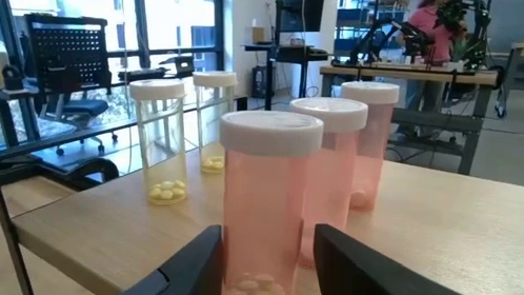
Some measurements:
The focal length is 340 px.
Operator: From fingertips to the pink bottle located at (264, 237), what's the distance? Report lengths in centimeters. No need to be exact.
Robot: 2
